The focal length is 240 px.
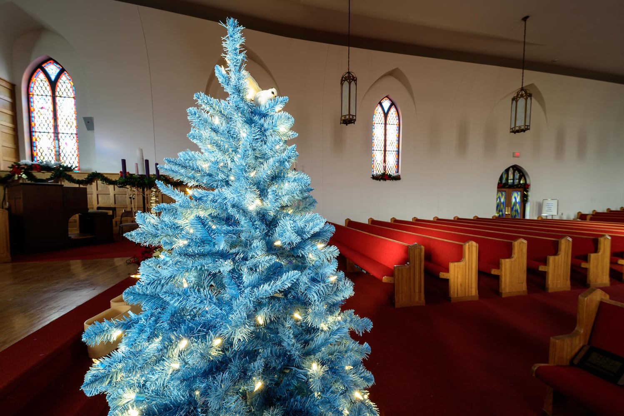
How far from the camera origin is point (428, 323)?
8.41 feet

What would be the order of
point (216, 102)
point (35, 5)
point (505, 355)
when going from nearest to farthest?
point (216, 102), point (505, 355), point (35, 5)

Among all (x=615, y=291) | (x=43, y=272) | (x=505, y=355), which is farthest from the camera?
(x=615, y=291)

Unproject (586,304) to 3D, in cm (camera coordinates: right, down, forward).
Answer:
(170, 60, 150)

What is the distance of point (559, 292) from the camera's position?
3.34 meters

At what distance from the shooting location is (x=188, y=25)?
6.05 m

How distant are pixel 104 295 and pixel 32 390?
0.89 meters

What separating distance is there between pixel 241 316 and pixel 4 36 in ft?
31.2

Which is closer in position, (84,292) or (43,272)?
(84,292)

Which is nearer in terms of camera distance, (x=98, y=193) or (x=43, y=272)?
(x=43, y=272)

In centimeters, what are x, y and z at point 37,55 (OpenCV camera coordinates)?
(-681, -380, 602)

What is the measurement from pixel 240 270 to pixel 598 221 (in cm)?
1209

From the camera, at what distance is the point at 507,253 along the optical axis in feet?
11.0

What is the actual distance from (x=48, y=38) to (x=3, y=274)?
684 cm

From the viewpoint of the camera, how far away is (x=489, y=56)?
8.66 meters

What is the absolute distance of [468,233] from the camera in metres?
4.33

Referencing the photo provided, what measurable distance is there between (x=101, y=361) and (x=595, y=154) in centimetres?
1582

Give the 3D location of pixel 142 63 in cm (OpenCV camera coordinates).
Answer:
(-426, -364, 611)

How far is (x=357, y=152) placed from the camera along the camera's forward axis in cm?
789

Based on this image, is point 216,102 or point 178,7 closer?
point 216,102

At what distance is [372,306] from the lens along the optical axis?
2971mm

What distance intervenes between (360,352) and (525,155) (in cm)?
1193

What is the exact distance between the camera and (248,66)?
6.88 meters
